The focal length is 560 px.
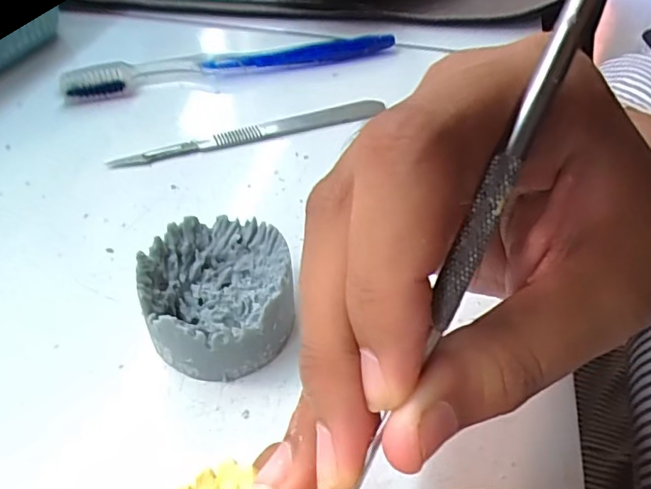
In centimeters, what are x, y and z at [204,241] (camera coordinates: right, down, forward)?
(-4.3, -0.1, 20.0)

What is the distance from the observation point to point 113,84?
29.6 centimetres

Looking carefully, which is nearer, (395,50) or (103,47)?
(395,50)

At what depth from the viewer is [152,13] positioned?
0.374 m

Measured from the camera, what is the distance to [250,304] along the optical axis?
193 millimetres

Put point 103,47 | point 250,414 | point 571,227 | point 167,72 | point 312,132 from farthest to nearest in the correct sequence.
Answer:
point 103,47 > point 167,72 > point 312,132 > point 250,414 > point 571,227

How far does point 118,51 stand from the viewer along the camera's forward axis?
1.324 feet

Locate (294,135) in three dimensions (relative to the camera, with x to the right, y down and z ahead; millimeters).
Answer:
(-15, -54, 278)

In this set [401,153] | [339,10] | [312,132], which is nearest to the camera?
[401,153]

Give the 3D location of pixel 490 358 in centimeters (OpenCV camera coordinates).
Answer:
(2.9, 2.0, 9.7)

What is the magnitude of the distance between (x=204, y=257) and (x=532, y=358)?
0.128 m

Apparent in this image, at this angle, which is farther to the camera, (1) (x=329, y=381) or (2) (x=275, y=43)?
(2) (x=275, y=43)

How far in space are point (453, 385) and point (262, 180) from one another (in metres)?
0.179

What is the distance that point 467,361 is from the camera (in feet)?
0.313

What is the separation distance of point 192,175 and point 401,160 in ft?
0.621

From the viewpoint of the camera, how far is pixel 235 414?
17.5 cm

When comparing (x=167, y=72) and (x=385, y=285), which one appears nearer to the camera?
(x=385, y=285)

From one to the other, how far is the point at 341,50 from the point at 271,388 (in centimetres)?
22.0

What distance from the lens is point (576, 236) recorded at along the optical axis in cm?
11.5

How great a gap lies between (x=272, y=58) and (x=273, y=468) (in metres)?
0.268

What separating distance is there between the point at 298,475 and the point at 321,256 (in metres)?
0.039

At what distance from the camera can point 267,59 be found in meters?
0.321

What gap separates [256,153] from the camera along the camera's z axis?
0.272m
